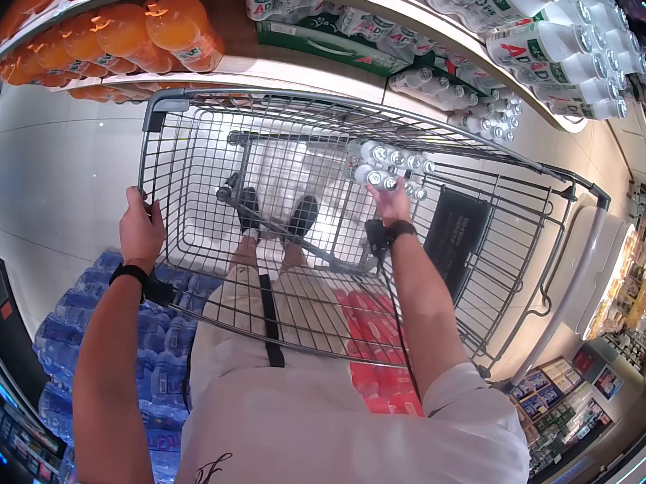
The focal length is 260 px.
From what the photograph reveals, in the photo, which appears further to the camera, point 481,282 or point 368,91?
point 368,91

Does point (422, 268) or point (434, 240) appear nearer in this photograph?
point (422, 268)

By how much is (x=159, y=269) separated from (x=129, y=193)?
91.8cm

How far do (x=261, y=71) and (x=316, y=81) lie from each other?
0.451 ft

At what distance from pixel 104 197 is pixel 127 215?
1.237 metres

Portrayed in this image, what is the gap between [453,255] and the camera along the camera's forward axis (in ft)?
1.812

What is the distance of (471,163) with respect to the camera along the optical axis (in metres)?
1.237

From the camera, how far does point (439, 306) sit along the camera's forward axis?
36.1 centimetres

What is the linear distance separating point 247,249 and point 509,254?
1013 mm

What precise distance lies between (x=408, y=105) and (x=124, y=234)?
0.699 m

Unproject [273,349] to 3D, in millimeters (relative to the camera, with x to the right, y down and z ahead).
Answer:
(-84, 179, 404)

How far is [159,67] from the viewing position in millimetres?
431

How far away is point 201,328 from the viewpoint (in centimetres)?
48.4

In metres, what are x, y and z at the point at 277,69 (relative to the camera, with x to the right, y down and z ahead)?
(-0.113, -0.414, 0.517)

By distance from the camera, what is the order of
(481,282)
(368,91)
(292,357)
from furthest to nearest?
(368,91) > (481,282) > (292,357)

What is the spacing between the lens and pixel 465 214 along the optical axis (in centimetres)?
52.7

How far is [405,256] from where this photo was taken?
0.434 metres

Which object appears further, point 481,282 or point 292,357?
point 481,282

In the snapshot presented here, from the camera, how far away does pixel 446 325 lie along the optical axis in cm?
33.4

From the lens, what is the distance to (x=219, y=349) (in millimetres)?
421

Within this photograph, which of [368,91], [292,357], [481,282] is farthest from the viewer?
[368,91]

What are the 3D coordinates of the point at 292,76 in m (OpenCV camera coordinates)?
(-0.076, -0.397, 0.530)

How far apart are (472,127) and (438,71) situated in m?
0.185
